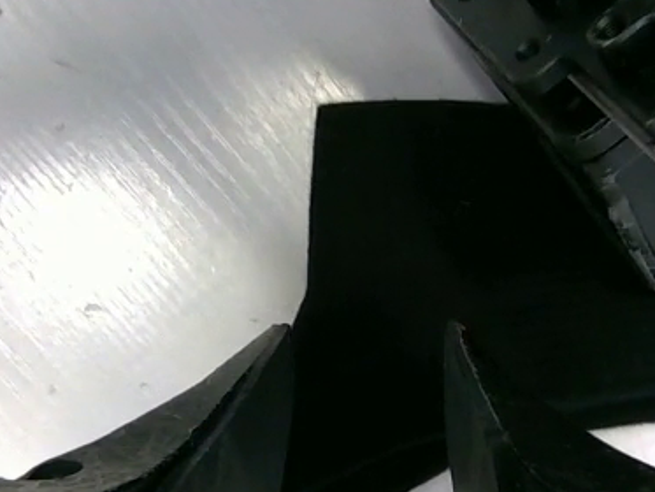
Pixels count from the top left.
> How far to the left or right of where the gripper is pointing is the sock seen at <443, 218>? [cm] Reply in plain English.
I need to move sideways to line up with the sock seen at <443, 218>, and the move is 1.8 cm to the right.
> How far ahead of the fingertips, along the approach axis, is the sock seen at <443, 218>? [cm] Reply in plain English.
The forward distance from the fingertips along the gripper's axis to the sock seen at <443, 218> is 3.4 cm.
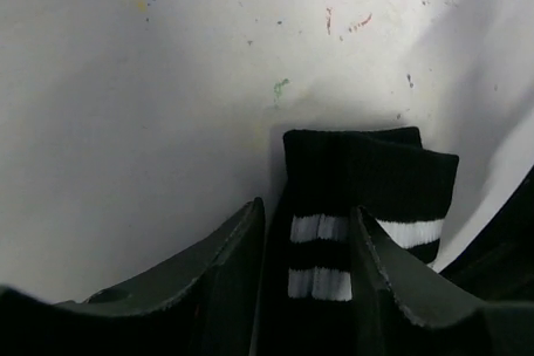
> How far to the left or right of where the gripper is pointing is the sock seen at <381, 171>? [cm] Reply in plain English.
I need to move sideways to line up with the sock seen at <381, 171>, and the move is 2.5 cm to the right.
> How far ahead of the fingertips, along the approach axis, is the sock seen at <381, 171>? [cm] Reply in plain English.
The forward distance from the fingertips along the gripper's axis to the sock seen at <381, 171> is 1.6 cm.
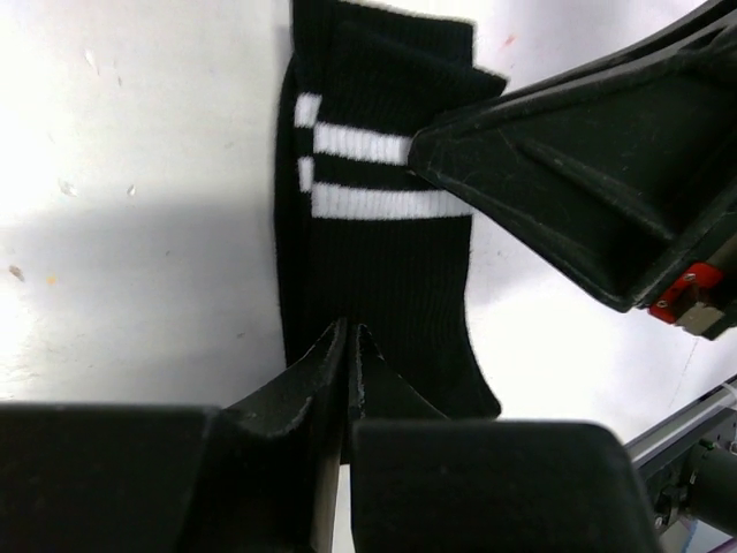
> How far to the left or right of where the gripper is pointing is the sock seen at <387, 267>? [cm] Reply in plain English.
I need to move sideways to line up with the sock seen at <387, 267>, and the move is 1.3 cm to the right.
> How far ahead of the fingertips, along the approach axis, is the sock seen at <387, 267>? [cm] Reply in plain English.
The forward distance from the fingertips along the gripper's axis to the sock seen at <387, 267> is 2.5 cm.
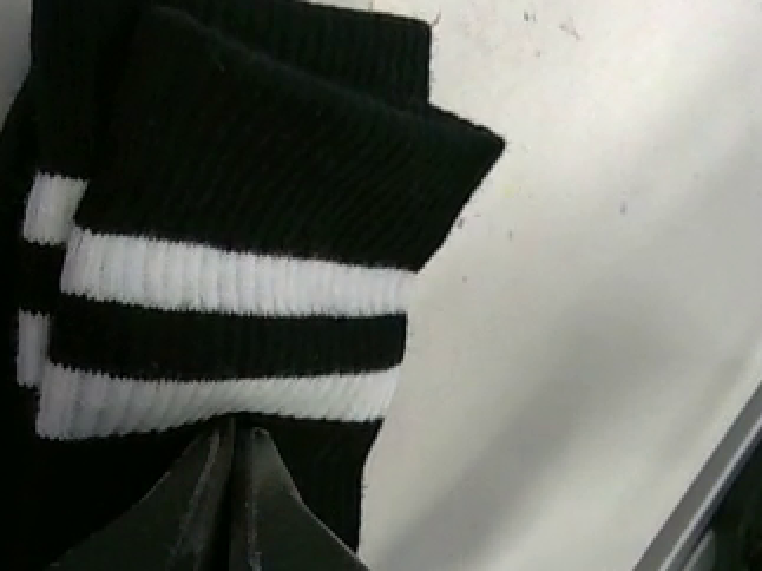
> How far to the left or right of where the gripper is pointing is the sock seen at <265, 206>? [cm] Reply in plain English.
I need to move sideways to line up with the sock seen at <265, 206>, and the move is 0.5 cm to the right.
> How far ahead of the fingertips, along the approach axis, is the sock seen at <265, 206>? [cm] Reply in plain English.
The forward distance from the fingertips along the gripper's axis to the sock seen at <265, 206> is 1.3 cm.
